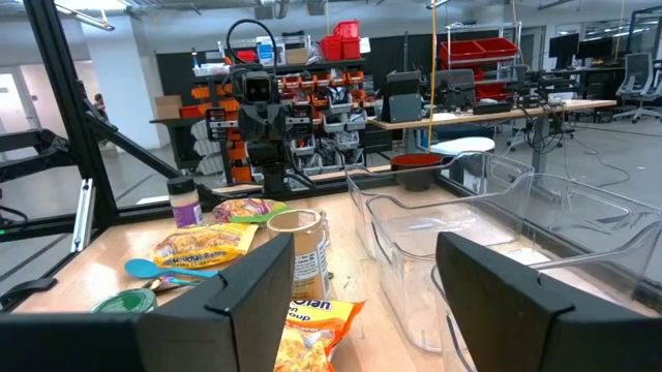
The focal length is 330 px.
If you walked around to the far side and faced the camera, would the orange ramen packet at x=318, y=321 be on your left or right relative to the jar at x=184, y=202?
left

If the jar were in the middle of the frame, which direction, left or right, would the camera turn to put the orange ramen packet at x=318, y=321 there instead?
right

If the jar were moved to exactly where the orange ramen packet at x=318, y=321 is, would it look smaller in the photo?
no

